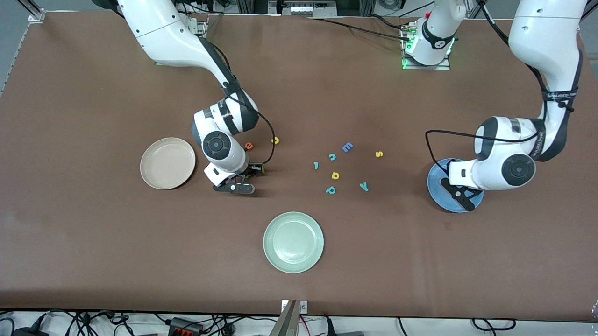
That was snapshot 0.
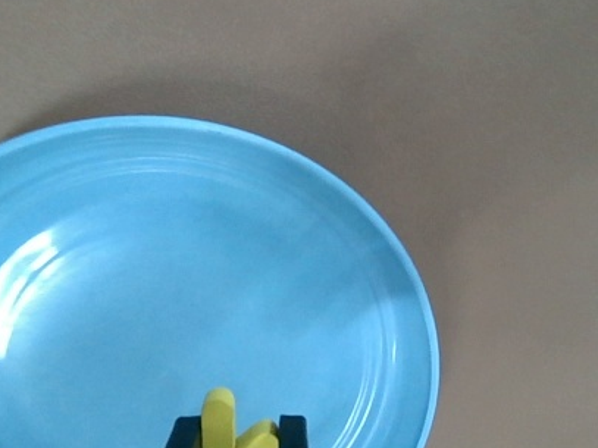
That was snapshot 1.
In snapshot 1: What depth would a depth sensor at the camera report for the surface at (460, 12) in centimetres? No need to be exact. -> 19 cm
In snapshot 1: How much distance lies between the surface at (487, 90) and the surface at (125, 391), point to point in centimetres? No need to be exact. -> 17 cm
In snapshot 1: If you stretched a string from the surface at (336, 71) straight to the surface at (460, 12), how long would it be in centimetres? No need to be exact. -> 5 cm
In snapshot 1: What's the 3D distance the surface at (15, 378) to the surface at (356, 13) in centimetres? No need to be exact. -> 17 cm
